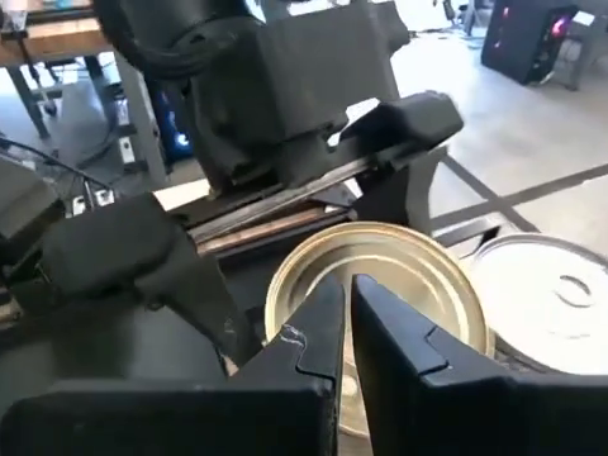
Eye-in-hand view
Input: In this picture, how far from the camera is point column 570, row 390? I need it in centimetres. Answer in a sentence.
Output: The estimated depth of point column 570, row 390 from the camera is 3.4 cm.
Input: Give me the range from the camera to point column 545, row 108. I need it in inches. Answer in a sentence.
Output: Along the camera's viewing axis, point column 545, row 108 is 99.0 in out.
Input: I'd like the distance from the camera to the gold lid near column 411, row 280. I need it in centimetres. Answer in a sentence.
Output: From where the picture was taken, the gold lid near column 411, row 280 is about 11.6 cm away.
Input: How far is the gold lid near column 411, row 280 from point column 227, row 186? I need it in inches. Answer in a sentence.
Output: Measured in 3D, the distance from the gold lid near column 411, row 280 to point column 227, row 186 is 4.0 in.
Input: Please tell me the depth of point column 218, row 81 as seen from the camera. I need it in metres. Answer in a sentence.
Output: Looking through the camera, point column 218, row 81 is about 0.171 m away.
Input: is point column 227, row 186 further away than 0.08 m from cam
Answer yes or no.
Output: yes
